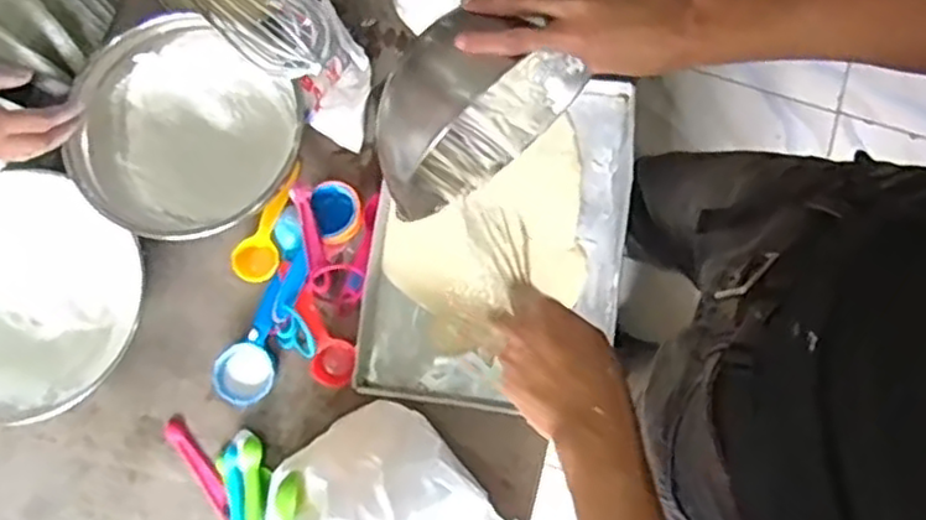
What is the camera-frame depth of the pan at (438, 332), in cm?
88.6
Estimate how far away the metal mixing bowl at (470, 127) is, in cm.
71.5
